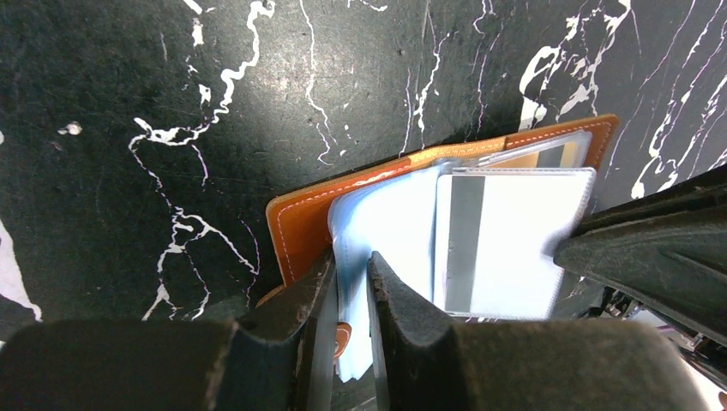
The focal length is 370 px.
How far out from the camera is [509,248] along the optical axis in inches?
6.51

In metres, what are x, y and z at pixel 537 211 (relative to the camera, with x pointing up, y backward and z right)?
(-0.001, -0.152, 0.075)

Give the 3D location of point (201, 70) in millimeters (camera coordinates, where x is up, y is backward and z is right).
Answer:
(36, -95, -40)

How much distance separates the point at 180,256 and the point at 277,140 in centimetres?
5.0

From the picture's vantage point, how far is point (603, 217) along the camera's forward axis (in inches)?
6.04

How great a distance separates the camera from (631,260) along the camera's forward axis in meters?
0.137

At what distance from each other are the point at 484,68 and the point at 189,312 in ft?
0.468

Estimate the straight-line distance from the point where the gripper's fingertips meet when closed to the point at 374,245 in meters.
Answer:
0.010

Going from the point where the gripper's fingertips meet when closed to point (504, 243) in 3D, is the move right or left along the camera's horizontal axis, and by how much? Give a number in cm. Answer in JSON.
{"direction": "right", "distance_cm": 6.8}

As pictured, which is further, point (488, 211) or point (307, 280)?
point (488, 211)

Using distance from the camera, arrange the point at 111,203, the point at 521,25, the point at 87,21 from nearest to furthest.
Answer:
the point at 87,21
the point at 111,203
the point at 521,25

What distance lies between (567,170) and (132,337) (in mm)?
150

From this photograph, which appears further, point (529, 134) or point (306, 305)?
point (529, 134)

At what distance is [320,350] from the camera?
0.302 ft

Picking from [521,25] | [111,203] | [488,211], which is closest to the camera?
[111,203]

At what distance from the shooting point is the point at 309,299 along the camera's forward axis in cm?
9.0

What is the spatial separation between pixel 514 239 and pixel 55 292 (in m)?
0.168

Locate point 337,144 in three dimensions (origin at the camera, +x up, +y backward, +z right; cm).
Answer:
(2.2, -12.7, -0.7)

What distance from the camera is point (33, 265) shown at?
0.101 meters

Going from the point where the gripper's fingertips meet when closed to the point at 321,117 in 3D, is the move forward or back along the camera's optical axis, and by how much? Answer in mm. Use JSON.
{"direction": "back", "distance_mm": 31}

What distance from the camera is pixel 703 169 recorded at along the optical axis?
311 mm

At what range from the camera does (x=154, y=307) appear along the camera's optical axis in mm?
127

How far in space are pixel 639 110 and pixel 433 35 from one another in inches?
6.43

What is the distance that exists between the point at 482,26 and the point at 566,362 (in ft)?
0.417

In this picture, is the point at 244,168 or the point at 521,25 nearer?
the point at 244,168

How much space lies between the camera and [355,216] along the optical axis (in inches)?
5.37

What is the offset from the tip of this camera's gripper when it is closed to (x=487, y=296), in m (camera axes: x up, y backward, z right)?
(-0.026, -0.036, 0.068)
